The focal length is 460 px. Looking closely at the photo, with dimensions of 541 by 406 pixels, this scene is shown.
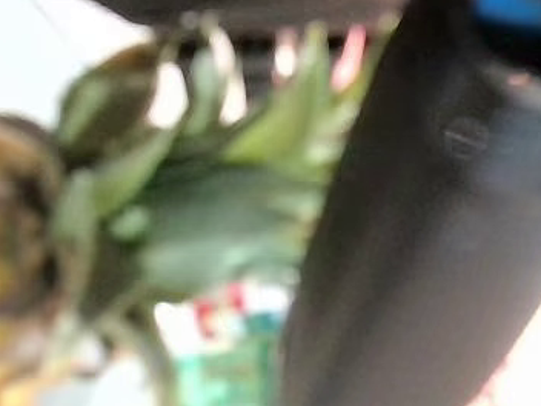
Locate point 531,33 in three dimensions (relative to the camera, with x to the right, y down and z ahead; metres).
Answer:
(0.029, -0.019, 0.050)

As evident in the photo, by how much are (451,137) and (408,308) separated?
0.074ft

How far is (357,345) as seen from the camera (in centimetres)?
6.4

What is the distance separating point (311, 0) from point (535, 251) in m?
0.041

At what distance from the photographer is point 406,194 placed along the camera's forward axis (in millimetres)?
50

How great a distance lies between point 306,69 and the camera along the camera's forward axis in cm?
11.1

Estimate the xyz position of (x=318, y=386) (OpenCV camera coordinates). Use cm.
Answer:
(0.7, 2.7, 7.2)

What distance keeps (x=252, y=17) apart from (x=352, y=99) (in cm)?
5.3

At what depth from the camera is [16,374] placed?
11.7cm

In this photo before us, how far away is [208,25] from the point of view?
70mm

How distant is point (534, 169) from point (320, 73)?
2.98 inches

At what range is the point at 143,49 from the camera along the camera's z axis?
0.407ft

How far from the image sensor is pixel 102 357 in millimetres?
124

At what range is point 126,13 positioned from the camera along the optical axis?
0.208 ft

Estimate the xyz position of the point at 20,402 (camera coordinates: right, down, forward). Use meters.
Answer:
(-0.062, 0.050, 0.124)

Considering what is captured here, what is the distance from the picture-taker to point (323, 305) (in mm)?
65
